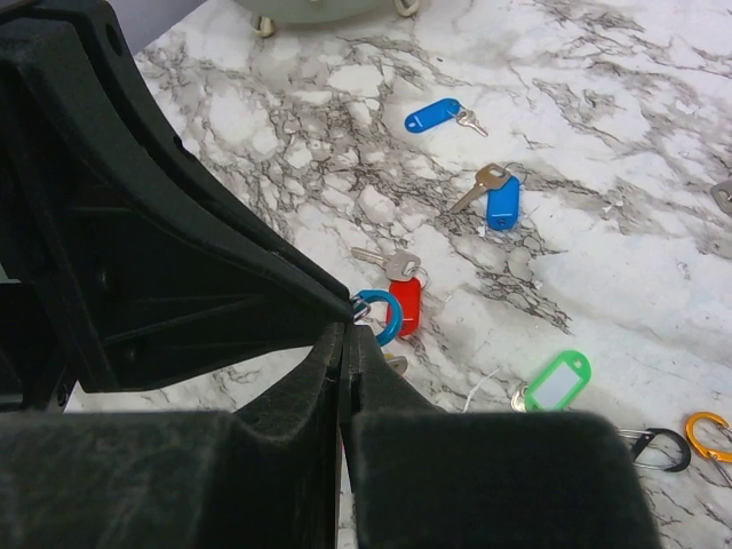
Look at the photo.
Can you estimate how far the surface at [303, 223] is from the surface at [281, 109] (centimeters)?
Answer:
13.6 centimeters
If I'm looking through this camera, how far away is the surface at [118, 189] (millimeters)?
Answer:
100 millimeters
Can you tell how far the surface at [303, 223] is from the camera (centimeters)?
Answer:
36.0 centimeters
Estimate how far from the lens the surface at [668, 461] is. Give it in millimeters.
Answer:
238 millimeters
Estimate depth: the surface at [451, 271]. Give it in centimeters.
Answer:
31.4 centimeters
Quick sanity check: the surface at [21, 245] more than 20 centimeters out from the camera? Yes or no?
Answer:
no
